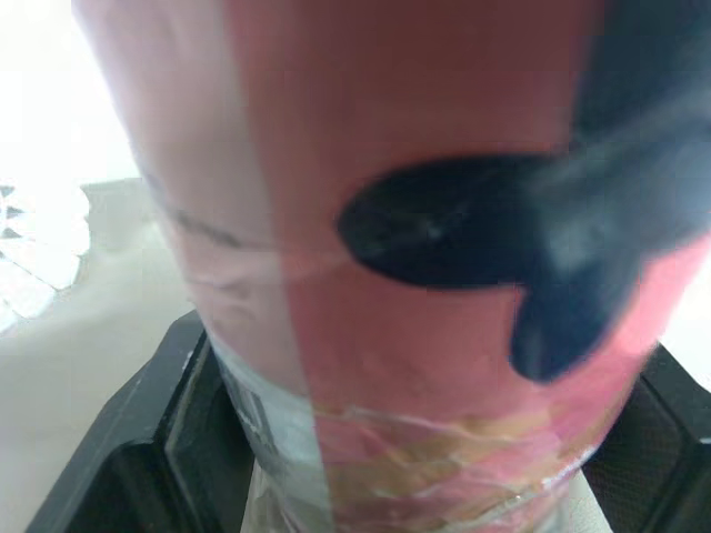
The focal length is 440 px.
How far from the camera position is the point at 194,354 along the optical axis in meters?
0.065

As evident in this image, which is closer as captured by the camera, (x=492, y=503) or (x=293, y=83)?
(x=293, y=83)

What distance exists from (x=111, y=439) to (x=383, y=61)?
0.054m

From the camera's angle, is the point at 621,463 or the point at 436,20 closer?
the point at 436,20

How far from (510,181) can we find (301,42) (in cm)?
2.2

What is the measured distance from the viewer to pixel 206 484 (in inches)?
2.36

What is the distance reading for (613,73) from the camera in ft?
0.124

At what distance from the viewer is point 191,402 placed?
0.060 metres

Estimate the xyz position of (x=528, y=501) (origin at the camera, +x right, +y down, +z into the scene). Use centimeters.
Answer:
(2.4, 3.3, 6.0)

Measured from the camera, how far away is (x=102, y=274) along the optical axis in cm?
12.5

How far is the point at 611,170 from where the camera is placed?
4.3 cm

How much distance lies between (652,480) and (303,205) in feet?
0.204

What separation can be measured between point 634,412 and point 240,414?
0.189 ft

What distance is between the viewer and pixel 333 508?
0.060 m

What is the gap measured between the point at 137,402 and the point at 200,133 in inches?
1.51

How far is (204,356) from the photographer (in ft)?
0.213

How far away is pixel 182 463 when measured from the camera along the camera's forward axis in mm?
56

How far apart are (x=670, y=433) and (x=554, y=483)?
17 millimetres

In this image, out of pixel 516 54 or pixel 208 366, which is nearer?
pixel 516 54

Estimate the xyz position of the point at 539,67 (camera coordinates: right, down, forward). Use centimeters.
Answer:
(1.5, -1.7, 3.6)

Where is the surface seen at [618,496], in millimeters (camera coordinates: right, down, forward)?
(40, 36, 66)
